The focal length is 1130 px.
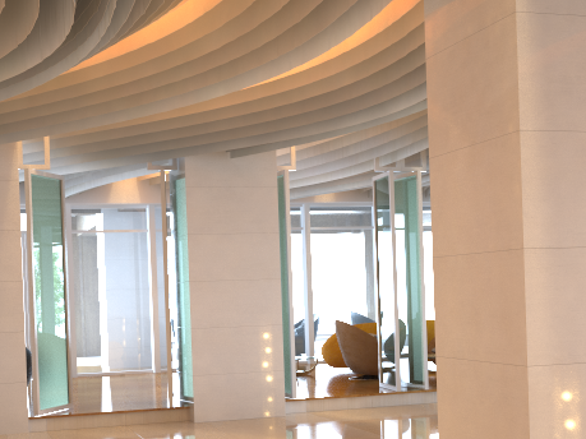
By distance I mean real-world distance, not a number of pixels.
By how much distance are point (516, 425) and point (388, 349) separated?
34.9 ft

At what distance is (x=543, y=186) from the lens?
5.97 m

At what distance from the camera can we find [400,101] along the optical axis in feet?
38.0

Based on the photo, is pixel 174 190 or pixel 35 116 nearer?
pixel 35 116

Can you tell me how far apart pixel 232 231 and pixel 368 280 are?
8.98 meters

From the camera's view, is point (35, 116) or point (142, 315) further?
point (142, 315)

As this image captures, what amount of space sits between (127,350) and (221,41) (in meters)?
13.7

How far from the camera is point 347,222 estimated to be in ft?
78.3

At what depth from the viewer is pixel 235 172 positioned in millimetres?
15399

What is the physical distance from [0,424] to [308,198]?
9.89 metres

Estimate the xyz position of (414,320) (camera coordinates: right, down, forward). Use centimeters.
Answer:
(179, 150, 1659)

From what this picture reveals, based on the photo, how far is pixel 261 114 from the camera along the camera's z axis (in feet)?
43.8

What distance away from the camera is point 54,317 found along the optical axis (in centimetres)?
1546

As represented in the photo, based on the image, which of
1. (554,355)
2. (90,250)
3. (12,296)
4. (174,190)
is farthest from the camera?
(90,250)

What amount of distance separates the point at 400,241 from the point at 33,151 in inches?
213

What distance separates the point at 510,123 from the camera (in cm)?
606

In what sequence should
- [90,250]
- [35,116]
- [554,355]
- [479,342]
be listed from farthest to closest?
1. [90,250]
2. [35,116]
3. [479,342]
4. [554,355]

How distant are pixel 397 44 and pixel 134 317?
43.8 ft

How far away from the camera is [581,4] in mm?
6105

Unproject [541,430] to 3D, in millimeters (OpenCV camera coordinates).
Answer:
(1320, 1120, 5871)

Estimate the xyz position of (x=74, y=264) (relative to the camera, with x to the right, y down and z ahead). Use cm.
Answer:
(-420, 90, 2233)

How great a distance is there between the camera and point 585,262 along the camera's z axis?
6007 millimetres

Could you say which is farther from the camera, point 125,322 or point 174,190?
point 125,322
